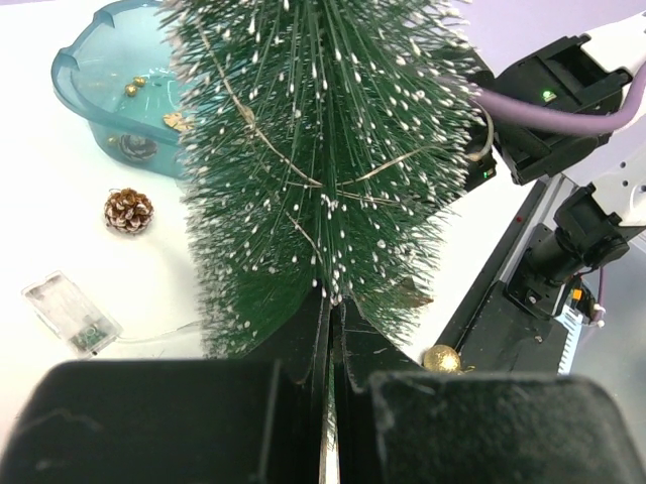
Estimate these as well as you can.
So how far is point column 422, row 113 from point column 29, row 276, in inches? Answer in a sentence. The 3D distance between point column 422, row 113 and point column 29, row 276 comes to 14.4 in.
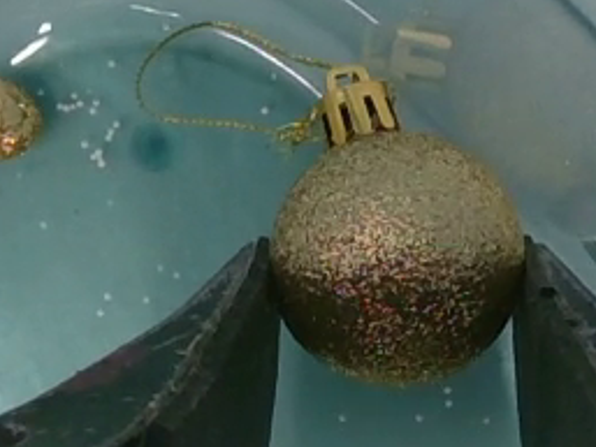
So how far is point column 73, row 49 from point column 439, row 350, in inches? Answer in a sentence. The 3D distance between point column 73, row 49 and point column 439, row 350 comes to 3.0 in.
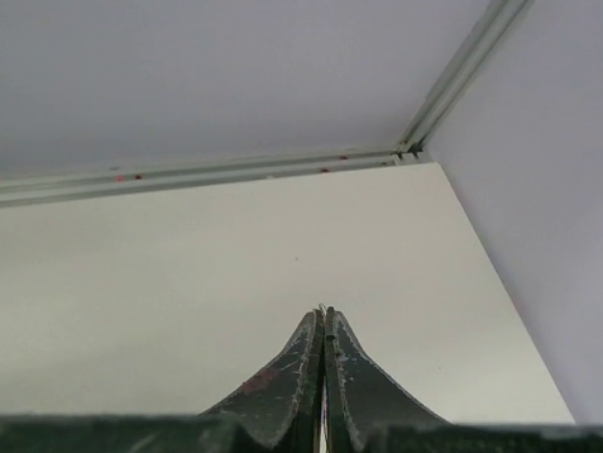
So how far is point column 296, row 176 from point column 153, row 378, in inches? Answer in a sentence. The 3D distance between point column 296, row 176 and point column 153, row 378 comes to 13.3 in.
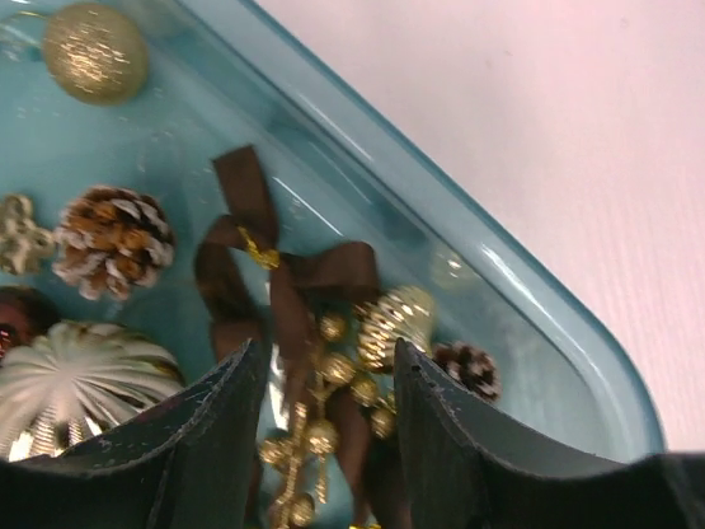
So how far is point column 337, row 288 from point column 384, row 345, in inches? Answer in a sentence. The 3D distance between point column 337, row 288 and point column 384, row 345 comes to 1.2 in.
